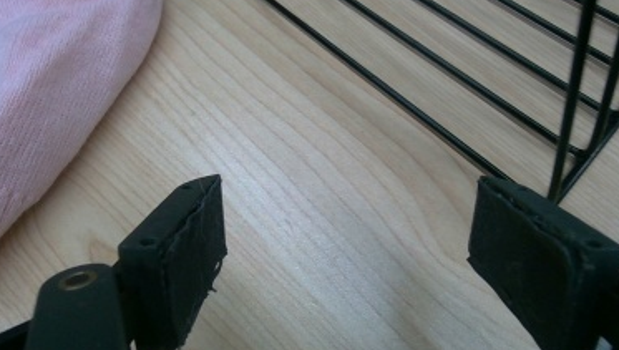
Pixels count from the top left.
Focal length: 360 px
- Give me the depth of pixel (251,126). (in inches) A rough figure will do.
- 7 inches
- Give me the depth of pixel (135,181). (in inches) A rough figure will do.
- 6 inches
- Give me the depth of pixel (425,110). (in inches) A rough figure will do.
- 7 inches
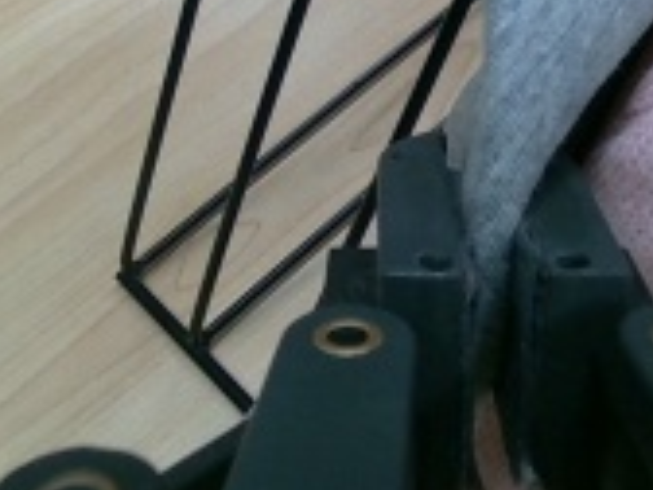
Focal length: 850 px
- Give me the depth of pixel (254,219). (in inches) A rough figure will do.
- 10 inches
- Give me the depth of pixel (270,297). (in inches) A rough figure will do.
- 10 inches
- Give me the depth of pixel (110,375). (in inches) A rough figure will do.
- 9 inches
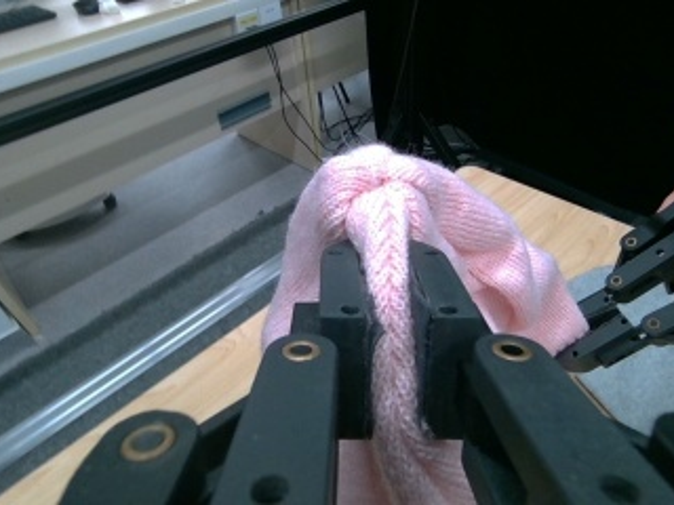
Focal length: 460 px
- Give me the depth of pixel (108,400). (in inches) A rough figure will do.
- 46 inches
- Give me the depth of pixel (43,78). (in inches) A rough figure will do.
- 42 inches
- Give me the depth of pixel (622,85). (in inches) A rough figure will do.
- 46 inches
